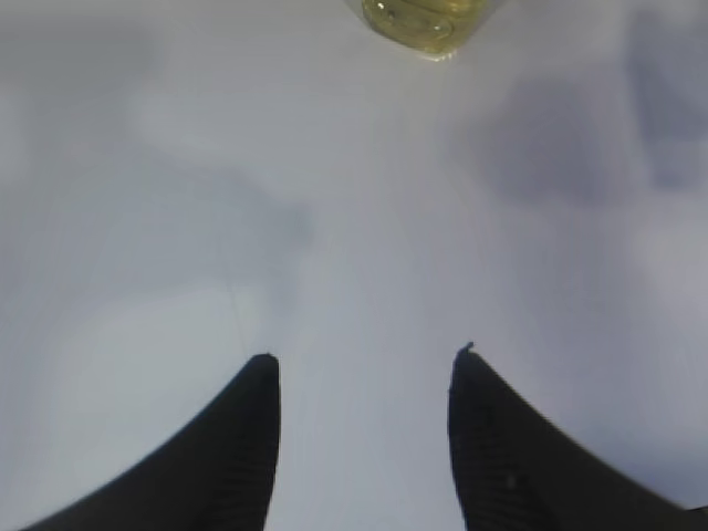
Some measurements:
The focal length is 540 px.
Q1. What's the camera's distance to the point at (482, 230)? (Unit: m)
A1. 0.297m

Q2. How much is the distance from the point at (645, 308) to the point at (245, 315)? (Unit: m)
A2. 0.217m

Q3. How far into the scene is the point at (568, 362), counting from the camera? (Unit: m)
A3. 0.297m

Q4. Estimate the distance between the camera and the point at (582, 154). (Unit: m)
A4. 0.299m

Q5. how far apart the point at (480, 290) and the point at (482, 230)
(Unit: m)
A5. 0.033m

